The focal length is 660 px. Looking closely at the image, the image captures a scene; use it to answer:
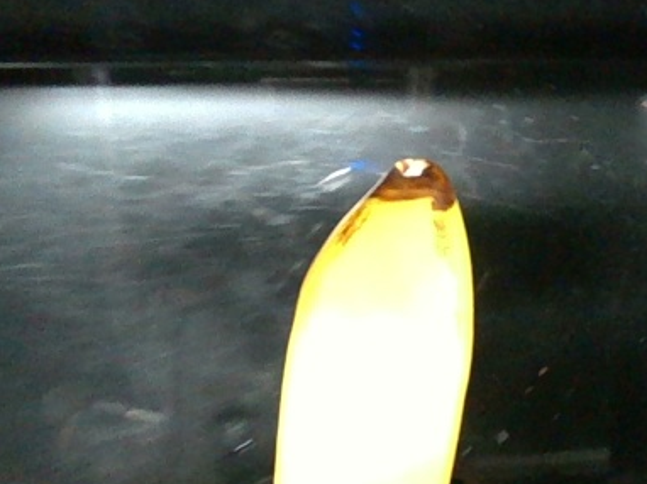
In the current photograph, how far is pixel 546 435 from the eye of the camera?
19.8cm

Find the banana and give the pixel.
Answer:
[375, 417]

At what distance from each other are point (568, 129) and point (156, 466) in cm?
16.1

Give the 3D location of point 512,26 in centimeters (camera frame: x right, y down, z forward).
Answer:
(4.1, -4.7, 14.2)

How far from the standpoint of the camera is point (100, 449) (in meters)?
0.208

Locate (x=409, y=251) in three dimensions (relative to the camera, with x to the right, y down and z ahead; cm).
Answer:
(1.5, 0.2, 11.3)

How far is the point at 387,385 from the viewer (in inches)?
4.38

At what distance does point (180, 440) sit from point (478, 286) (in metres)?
0.103

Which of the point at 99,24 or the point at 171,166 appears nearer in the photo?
the point at 99,24

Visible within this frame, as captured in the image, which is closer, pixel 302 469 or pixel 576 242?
pixel 302 469

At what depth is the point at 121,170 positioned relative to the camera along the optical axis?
0.632ft

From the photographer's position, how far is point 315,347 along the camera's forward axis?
11.4 centimetres

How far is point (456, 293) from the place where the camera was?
0.367 feet

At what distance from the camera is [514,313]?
7.55 inches

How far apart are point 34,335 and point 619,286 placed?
174mm

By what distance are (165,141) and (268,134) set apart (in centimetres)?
2.9

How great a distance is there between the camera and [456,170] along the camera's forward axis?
0.609ft

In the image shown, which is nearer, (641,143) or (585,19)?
(585,19)
